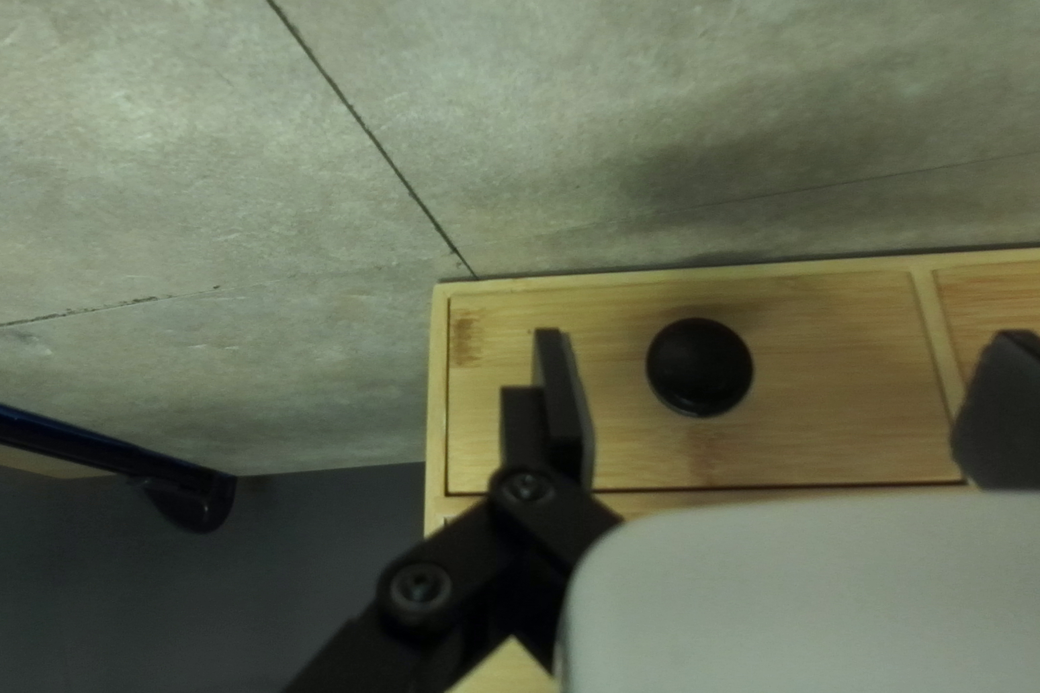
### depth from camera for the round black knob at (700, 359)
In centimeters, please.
21.2 cm

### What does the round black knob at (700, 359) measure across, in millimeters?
30 mm

